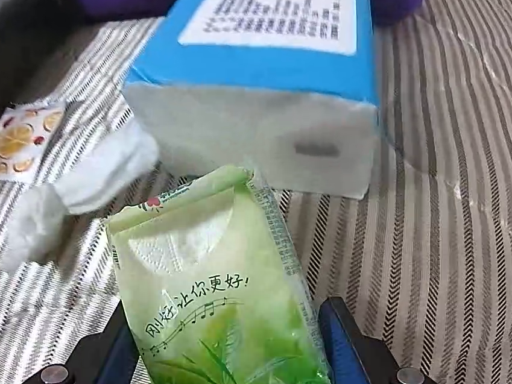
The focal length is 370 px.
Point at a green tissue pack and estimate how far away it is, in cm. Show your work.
Pixel: (219, 311)
Endpoints: (132, 333), (302, 274)
Apparent size = sqrt((302 - 132)^2 + (333 - 274)^2) = 180 px
Physical size: about 5.2 cm
Depth = focal length * physical size / apparent size = 370 * 5.2 / 180 = 10.7 cm
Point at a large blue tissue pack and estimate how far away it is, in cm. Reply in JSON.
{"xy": [274, 38], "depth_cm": 11.9}
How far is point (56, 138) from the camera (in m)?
0.199
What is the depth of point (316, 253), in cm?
14.3
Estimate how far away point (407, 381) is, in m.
0.072
